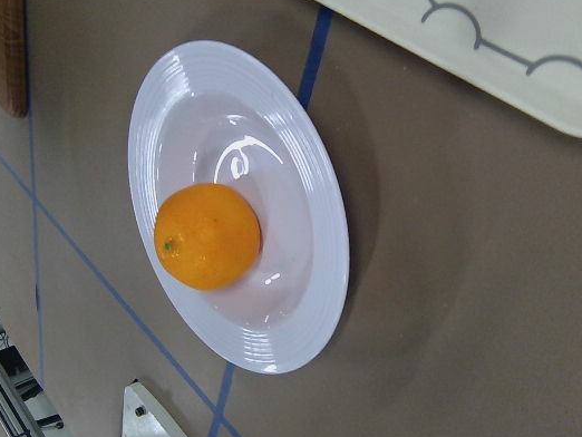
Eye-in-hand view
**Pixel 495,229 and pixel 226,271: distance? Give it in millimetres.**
around 174 millimetres

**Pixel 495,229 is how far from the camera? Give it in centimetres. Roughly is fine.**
around 24 centimetres

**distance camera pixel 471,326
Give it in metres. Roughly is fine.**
around 0.26 metres

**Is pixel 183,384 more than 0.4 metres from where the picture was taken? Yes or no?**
yes

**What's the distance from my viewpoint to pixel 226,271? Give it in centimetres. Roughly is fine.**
around 34 centimetres

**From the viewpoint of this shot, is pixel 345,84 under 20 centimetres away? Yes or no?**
no

